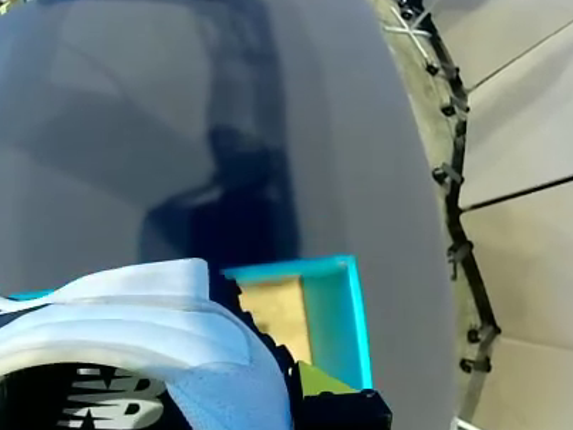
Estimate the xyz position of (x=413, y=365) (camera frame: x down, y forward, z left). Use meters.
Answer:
(0.211, 0.366, -0.185)

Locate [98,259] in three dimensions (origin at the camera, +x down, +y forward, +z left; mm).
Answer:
(48, 307, 224)

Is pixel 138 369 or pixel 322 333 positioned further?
pixel 322 333

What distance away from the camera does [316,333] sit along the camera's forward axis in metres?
0.31

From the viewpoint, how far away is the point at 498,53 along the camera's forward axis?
3.805ft

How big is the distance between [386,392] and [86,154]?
52.0cm

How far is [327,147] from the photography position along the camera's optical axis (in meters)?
0.40

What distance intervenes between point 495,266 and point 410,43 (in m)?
1.42

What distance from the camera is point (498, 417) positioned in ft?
3.04

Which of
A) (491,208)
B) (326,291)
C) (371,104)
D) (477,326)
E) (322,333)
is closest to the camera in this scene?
(326,291)

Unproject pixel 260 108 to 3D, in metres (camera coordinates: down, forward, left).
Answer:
(-0.145, 0.393, 0.034)

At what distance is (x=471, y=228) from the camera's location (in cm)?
118.7

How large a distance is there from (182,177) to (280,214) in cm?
12.9

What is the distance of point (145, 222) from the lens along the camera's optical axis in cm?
32.9

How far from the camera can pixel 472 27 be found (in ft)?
4.19

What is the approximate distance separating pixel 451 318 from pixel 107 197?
51.5 cm

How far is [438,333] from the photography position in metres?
0.39

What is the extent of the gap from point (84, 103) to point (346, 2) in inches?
20.08

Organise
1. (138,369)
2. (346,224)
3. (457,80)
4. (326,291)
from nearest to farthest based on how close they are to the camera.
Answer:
(138,369) → (326,291) → (346,224) → (457,80)

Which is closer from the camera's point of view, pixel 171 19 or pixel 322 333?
pixel 322 333

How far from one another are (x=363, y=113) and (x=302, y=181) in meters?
0.16

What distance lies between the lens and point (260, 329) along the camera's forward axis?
0.33 m

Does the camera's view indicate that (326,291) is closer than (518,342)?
Yes
